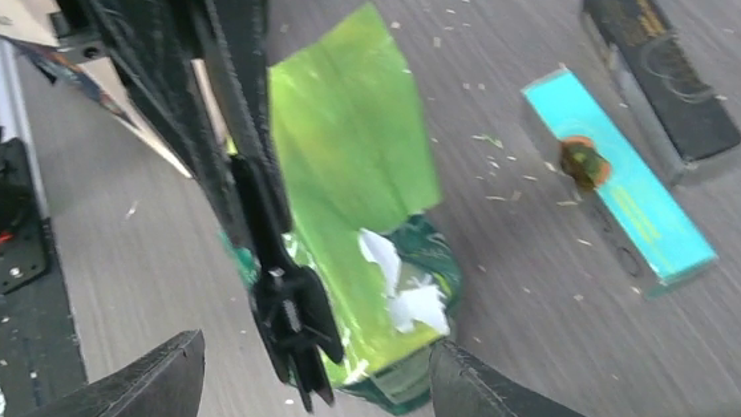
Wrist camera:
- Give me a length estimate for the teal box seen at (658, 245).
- about 19.2 centimetres
